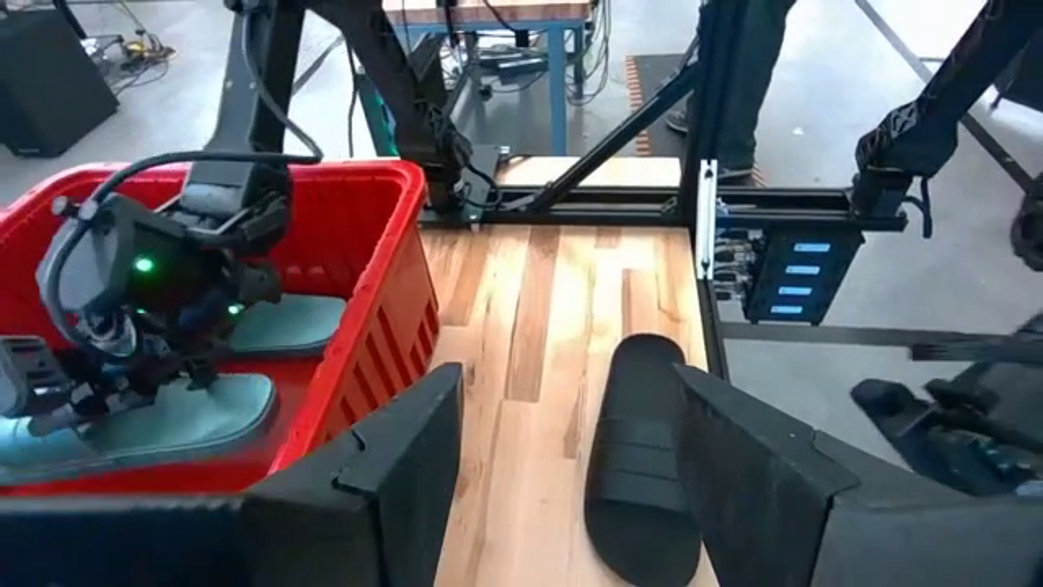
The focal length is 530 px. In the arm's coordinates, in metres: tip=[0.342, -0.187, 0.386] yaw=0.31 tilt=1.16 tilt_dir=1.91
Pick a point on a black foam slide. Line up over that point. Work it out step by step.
Black foam slide: at (641, 449)
Going straight down, the gripper lands: below the image
Error right in the image ≈ 0.069 m
Error up in the image ≈ 0.177 m
Image right, in the arm's axes = (cos(yaw), sin(yaw)) = (cos(0.31), sin(0.31)) = (0.952, 0.305)
Image up, in the arm's axes = (-sin(yaw), cos(yaw)) = (-0.305, 0.952)
Move = error right · image right + error up · image up = 0.069 · (0.952, 0.305) + 0.177 · (-0.305, 0.952) = (0.012, 0.190) m
Goal = tip + move = (0.342, -0.187) + (0.012, 0.190) = (0.354, 0.003) m
Distance to move = √(0.012² + 0.190²) = 0.190 m
Lined up already (within 0.02 m)? 0.190 ≥ 0.02, so no
